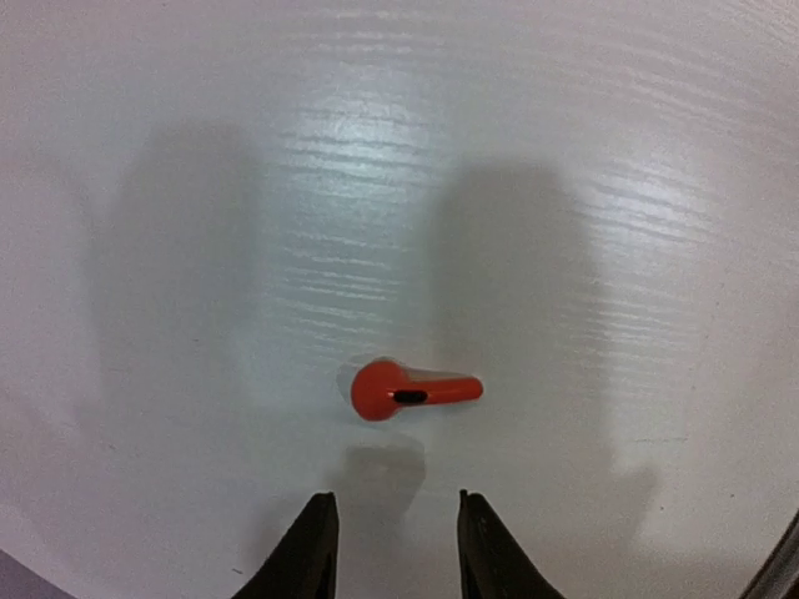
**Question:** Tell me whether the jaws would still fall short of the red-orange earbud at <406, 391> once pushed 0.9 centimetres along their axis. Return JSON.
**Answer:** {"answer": true}

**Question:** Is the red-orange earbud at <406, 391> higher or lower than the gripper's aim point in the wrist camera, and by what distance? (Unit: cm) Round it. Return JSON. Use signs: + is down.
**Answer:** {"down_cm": -2}

